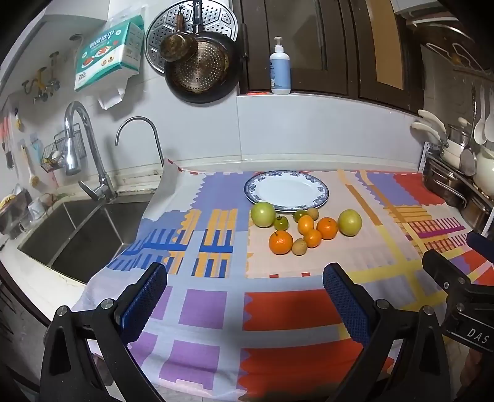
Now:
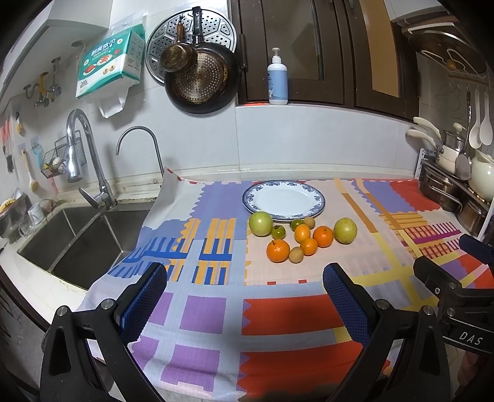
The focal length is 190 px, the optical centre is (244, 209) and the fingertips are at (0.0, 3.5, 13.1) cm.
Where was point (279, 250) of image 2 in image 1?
[282, 242]
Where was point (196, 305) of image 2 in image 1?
[195, 299]
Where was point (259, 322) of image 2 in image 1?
[260, 317]
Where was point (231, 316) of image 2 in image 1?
[232, 310]
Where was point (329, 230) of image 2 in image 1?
[334, 221]
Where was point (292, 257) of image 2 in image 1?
[295, 249]
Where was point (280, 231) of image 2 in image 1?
[283, 222]
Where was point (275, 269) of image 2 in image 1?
[278, 261]
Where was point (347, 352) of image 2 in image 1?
[349, 350]
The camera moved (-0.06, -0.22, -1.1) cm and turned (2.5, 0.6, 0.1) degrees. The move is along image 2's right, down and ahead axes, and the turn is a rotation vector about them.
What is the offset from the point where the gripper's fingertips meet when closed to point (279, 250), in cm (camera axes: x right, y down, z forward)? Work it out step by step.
Same point in image 1: (282, 242)
Lens distortion: small
Without the rotation = (282, 242) rotated by (-2.5, -0.6, -0.1) degrees = (280, 250)
Disparity in x = 280 − 279 = 1 px, too small to triangulate
Depth ≈ 31.2 cm
Right of the camera ≈ 5.8 cm
Down from the camera ≈ 6.9 cm
Offset = (right, down, depth) − fingertips = (5.8, 6.9, 31.2) − (0.0, 3.5, 13.1) = (5.8, 3.4, 18.1) cm
Between the fingers? no
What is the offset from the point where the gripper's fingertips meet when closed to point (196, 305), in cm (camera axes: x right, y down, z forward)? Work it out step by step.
Same point in image 1: (195, 299)
Lens distortion: too large to triangulate
Depth ≈ 25.6 cm
Right of the camera ≈ -7.4 cm
Down from the camera ≈ 14.5 cm
Offset = (right, down, depth) − fingertips = (-7.4, 14.5, 25.6) − (0.0, 3.5, 13.1) = (-7.4, 11.0, 12.5) cm
Between the fingers? no
